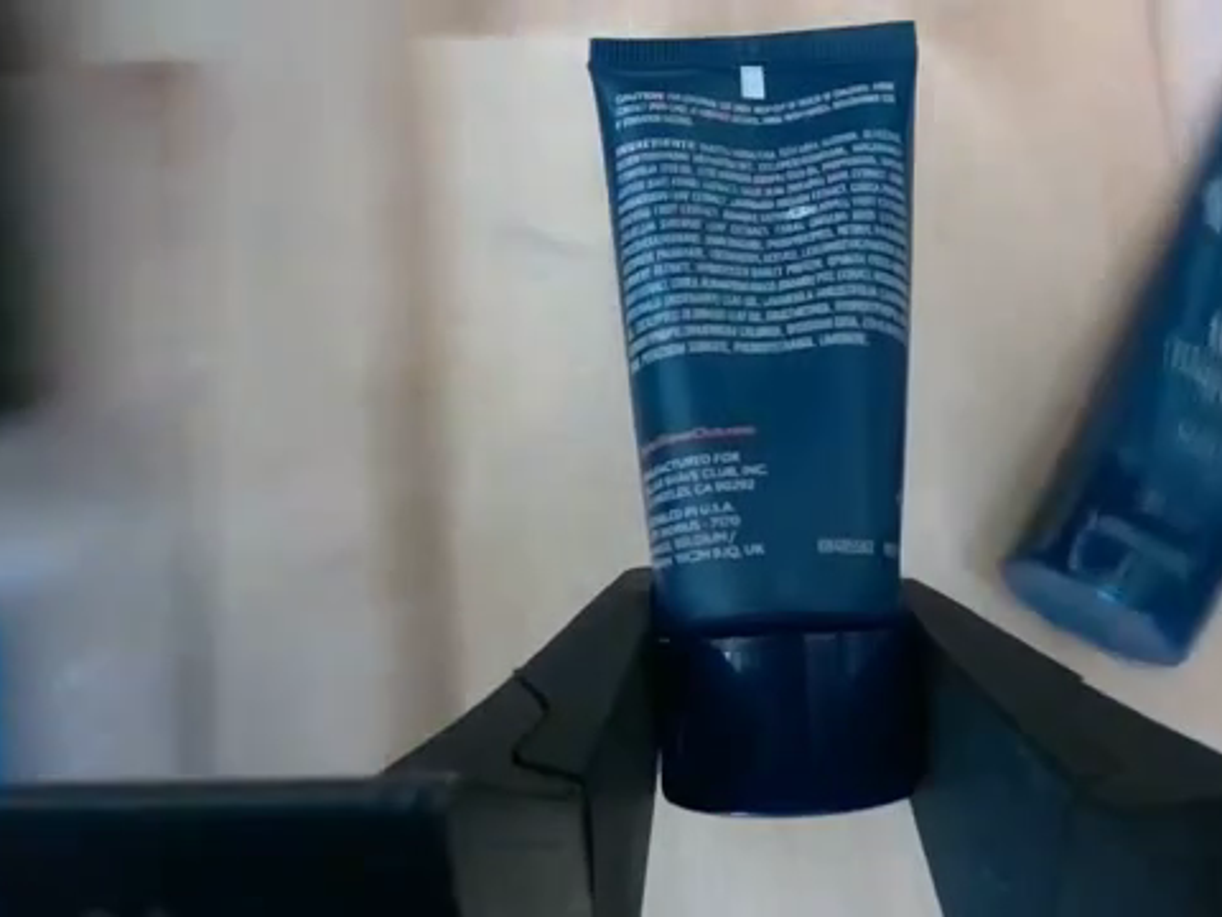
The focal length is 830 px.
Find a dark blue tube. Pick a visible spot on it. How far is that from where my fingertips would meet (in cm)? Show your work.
Where the fingertips would meet: pixel (773, 611), depth ≈ 11.0 cm
Dark blue tube: pixel (754, 306), depth ≈ 8.9 cm
Ahead = object depth - fingertip depth = 8.9 - 11.0 = -2.1 cm
Right of the fingertips ≈ -0.4 cm
Down from the fingertips ≈ -3.6 cm
Straight-line distance = sqrt(ahead^2 + right^2 + down^2) = sqrt((-2.1)^2 + (-0.4)^2 + (-3.6)^2) = 4.2 cm
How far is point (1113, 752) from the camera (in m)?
0.062
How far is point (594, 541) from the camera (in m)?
0.134
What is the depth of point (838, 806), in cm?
8.3
